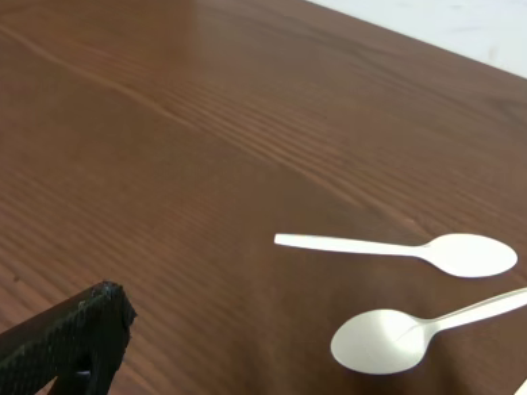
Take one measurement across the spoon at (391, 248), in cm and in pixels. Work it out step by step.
Physical size ≈ 17.1 cm
Endpoints: (274, 239), (517, 259)
Apparent size = sqrt((517 - 274)^2 + (259 - 239)^2) = 244 px
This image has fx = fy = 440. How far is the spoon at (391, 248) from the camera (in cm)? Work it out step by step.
Distance from the camera = focal length * physical size / apparent size = 440 * 17.1 / 244 = 30.8 cm
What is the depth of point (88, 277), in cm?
25.9
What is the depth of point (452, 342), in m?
0.27
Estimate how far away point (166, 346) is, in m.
0.24
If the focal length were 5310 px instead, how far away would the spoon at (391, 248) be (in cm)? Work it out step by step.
Distance from the camera = focal length * physical size / apparent size = 5310 * 17.1 / 244 = 372.1 cm
